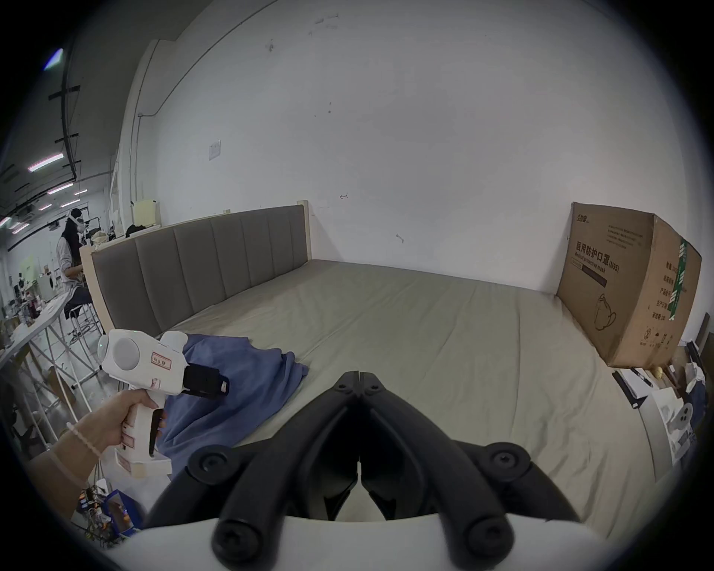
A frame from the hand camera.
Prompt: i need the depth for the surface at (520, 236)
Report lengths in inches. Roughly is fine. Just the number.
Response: 32

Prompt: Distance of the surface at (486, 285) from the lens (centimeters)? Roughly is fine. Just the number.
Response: 91

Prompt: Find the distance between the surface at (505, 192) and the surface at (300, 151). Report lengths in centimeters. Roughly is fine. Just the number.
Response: 119

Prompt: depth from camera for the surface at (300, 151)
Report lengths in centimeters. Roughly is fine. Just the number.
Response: 113

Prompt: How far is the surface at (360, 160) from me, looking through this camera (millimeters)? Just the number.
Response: 1023

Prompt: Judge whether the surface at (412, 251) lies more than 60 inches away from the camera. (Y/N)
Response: N

